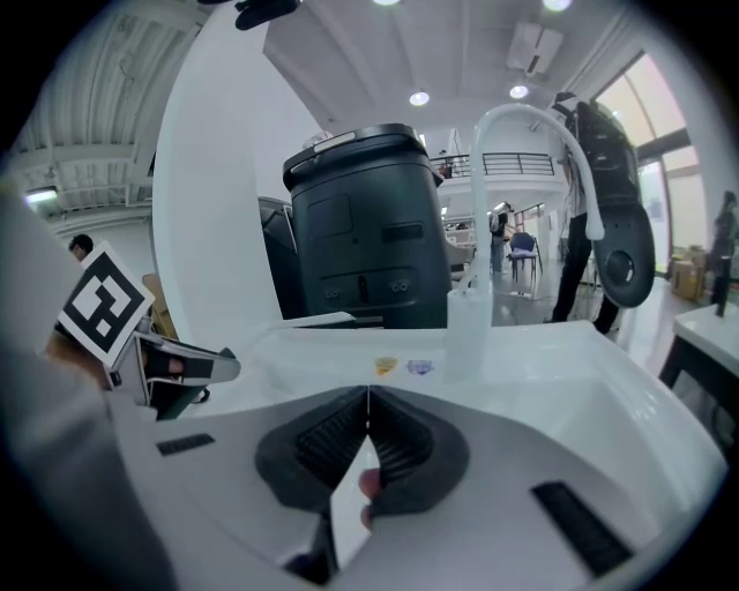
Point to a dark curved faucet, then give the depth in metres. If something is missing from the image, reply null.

null

Along the viewing direction, how far away is the spot at (378, 262)? [metres]

Estimated at 0.515 m.

How far is the spot at (289, 356) located from the spot at (288, 234)? [metres]

~0.722 m

Find which of the white curved faucet and the spot at (213, 271) lies farther from the camera. If something is missing from the image, reply null.

the spot at (213, 271)

